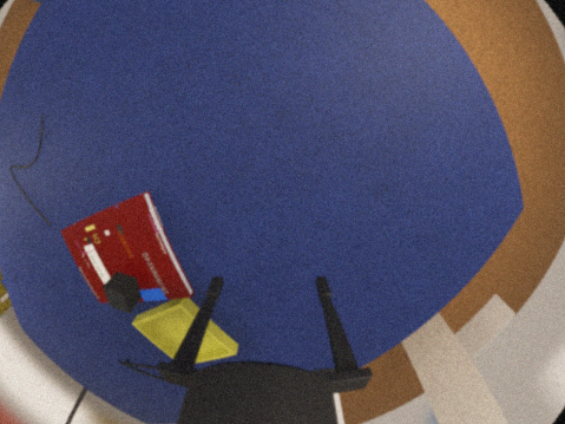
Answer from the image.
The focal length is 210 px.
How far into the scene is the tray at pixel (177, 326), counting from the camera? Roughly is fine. About 0.25 m from the camera.
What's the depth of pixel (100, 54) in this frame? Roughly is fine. I'd say 0.13 m.
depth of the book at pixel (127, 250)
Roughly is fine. Looks like 0.20 m.
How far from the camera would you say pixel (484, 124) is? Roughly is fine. Roughly 0.17 m.
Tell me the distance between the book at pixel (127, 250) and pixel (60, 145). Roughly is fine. Looks like 0.17 m.
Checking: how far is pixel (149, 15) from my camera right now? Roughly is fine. Depth: 0.12 m.
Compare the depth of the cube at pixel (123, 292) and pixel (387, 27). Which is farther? I'd go with the cube at pixel (123, 292).
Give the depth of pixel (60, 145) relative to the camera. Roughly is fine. 0.16 m, roughly.
